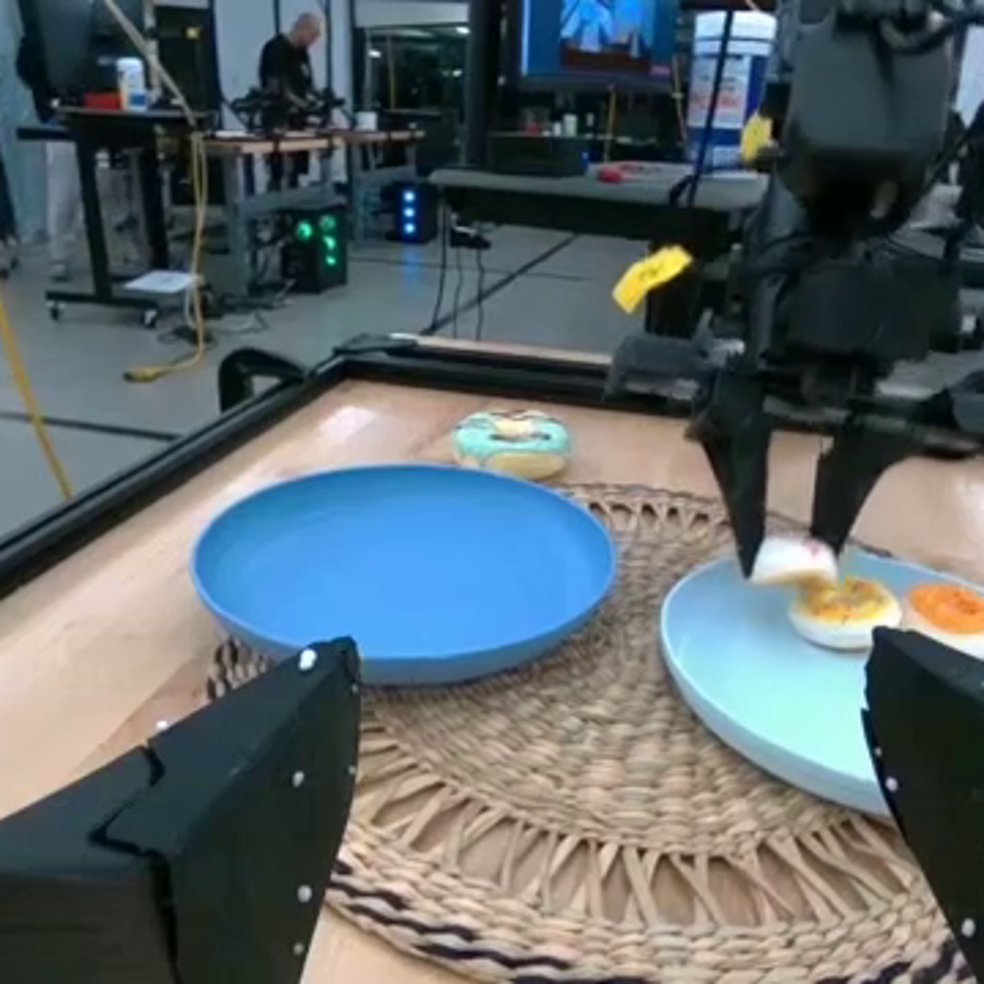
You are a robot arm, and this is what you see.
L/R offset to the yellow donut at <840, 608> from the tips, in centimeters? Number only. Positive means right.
13.2
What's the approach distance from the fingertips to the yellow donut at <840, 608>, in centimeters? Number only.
26.4
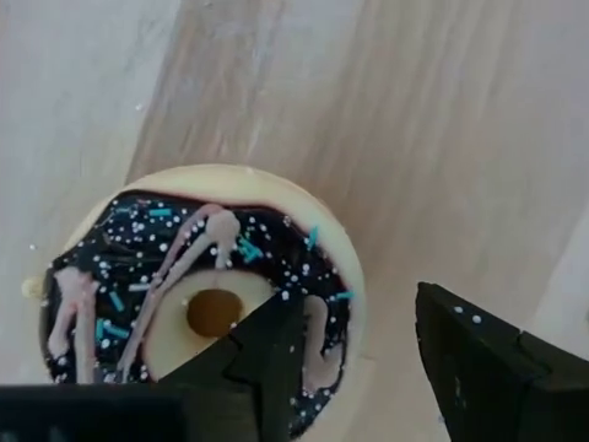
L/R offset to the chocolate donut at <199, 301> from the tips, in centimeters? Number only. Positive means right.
-4.0
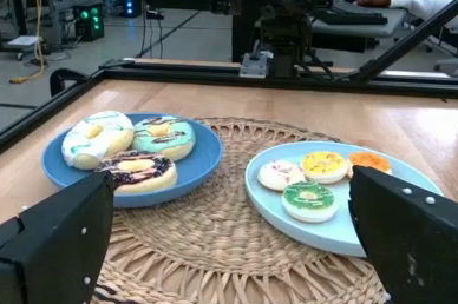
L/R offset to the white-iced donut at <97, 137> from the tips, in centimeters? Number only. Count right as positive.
-11.9
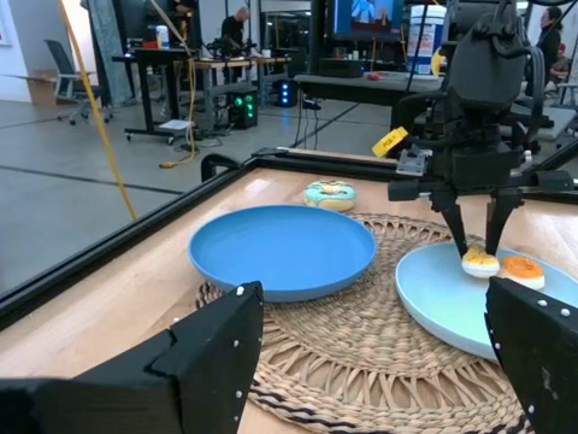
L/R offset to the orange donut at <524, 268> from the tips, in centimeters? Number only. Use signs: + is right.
18.3
